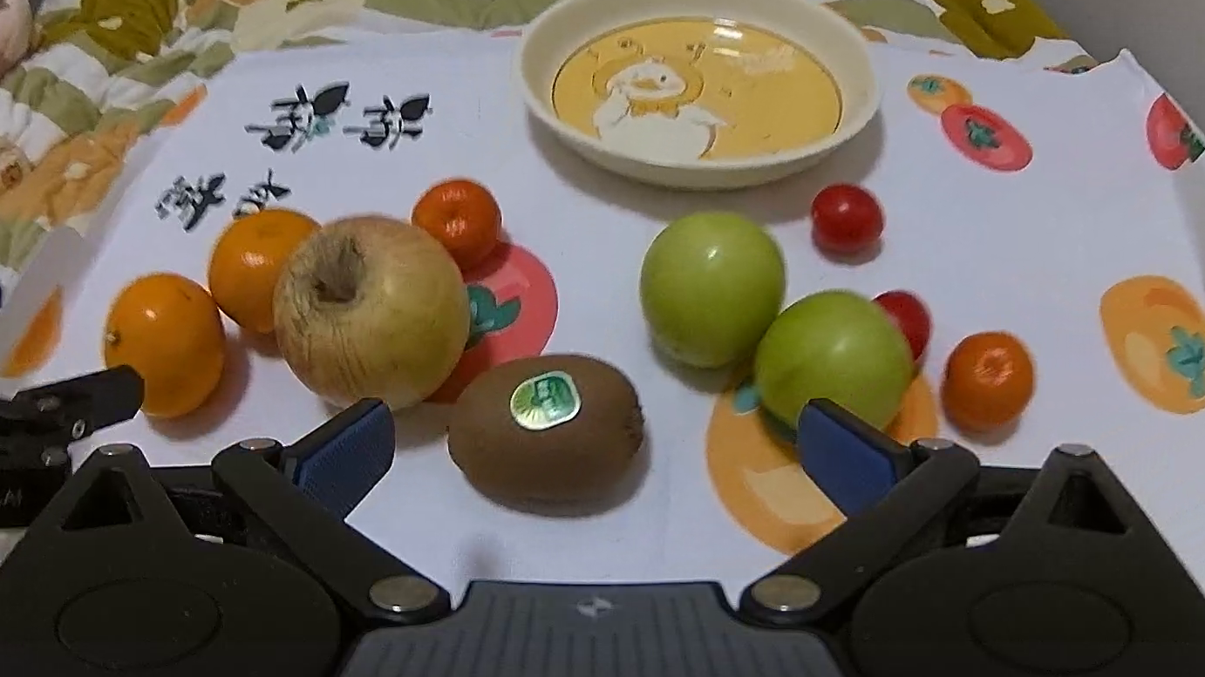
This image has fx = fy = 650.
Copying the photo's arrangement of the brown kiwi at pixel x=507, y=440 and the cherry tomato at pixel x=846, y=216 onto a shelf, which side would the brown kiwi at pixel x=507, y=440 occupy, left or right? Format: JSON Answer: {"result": "left"}
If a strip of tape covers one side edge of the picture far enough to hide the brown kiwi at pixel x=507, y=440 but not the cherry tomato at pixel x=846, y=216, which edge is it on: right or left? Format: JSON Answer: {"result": "left"}
